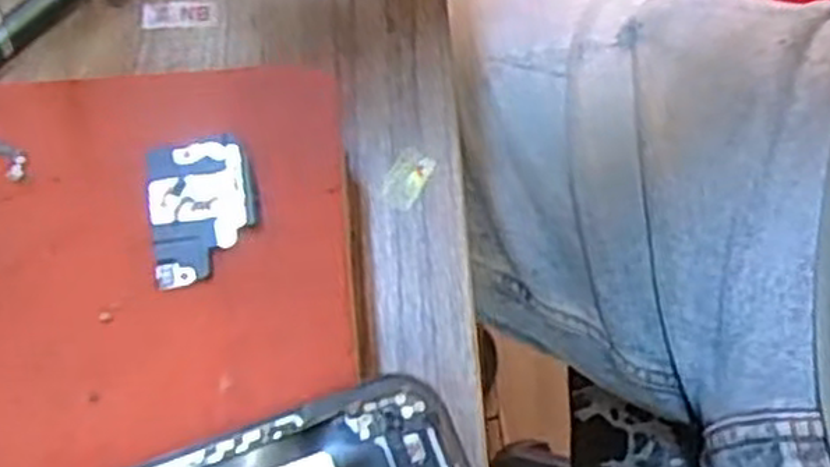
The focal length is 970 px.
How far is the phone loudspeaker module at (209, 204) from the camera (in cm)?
20.0
